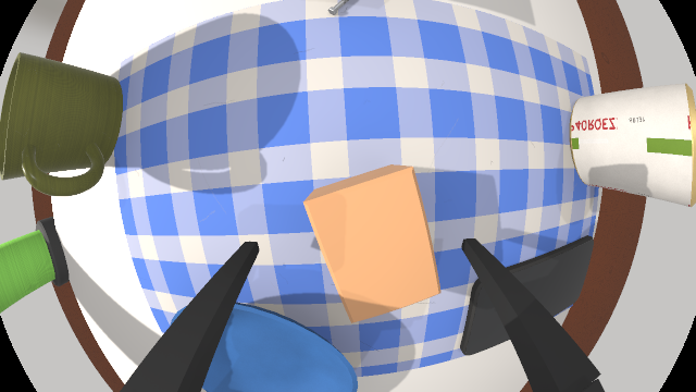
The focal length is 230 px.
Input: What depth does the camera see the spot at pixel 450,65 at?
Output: The distance from the camera to the spot at pixel 450,65 is 10.4 cm.
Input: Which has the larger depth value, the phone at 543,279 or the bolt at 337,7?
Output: Seen from the camera, of the phone at 543,279 and the bolt at 337,7 the further one is the phone.
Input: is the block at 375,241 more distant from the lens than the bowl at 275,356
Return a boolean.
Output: False
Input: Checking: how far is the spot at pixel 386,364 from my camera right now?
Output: The range from the camera to the spot at pixel 386,364 is 13.2 cm.
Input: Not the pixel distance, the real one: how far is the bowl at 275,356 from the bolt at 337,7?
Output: The 3D distance between the bowl at 275,356 and the bolt at 337,7 comes to 21.6 cm.
